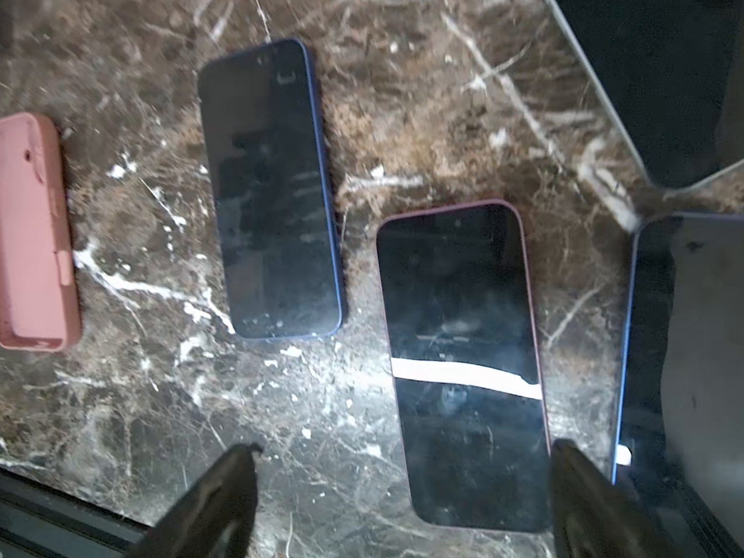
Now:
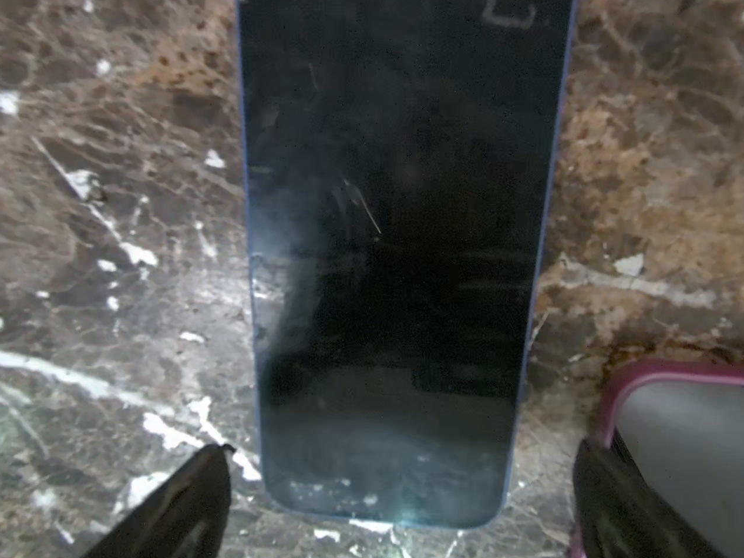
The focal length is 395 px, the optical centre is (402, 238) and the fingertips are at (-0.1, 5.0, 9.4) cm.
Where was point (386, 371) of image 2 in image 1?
[274, 248]
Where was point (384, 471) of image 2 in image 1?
[282, 304]
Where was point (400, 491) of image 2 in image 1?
[292, 316]
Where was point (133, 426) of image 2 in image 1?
[180, 311]
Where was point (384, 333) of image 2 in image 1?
[268, 226]
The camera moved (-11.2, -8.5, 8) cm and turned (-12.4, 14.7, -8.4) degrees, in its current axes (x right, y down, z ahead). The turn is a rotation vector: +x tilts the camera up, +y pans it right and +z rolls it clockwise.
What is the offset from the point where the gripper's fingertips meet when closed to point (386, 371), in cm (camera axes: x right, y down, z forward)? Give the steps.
Same point in image 1: (274, 248)
Lens distortion: small
Corrected for the turn = (274, 248) rotated by (12.4, -14.7, 8.4) degrees = (150, 127)
Disparity in y = 127 - 371 = -244 px
Pixels from centre = 127 - 238 = -111 px
Depth = (focal length * move down - pixels from centre * move ahead) / disparity = (395 * (-8.5) - (-111) * 8) / (-244) = (-3357.5 - (-888)) / (-244) = -2469.5 / (-244) = 10.1 cm
Right of the camera ~ -0.4 cm
Down from the camera ~ 3.2 cm
From the fingertips = (right, down, depth) - fingertips = (-0.4, 3.2, 10.1) - (-0.1, 5.0, 9.4) = (-0.3, -1.8, 0.7) cm
Is that point where the fingertips would close? maybe
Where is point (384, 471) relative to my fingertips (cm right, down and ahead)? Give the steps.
Same point in image 1: (282, 304)
Lens distortion: small
Corrected for the turn = (282, 304) rotated by (12.4, -14.7, 8.4) degrees = (157, 192)
Disparity in y = 192 - 471 = -279 px
Pixels from centre = 192 - 238 = -46 px
Depth = (focal length * move down - pixels from centre * move ahead) / disparity = (395 * (-8.5) - (-46) * 8) / (-279) = (-3357.5 - (-368)) / (-279) = -2989.5 / (-279) = 10.7 cm
Right of the camera ~ -0.5 cm
Down from the camera ~ 5.9 cm
From the fingertips = (right, down, depth) - fingertips = (-0.5, 5.9, 10.7) - (-0.1, 5.0, 9.4) = (-0.4, 0.9, 1.3) cm
Is that point where the fingertips would close? maybe
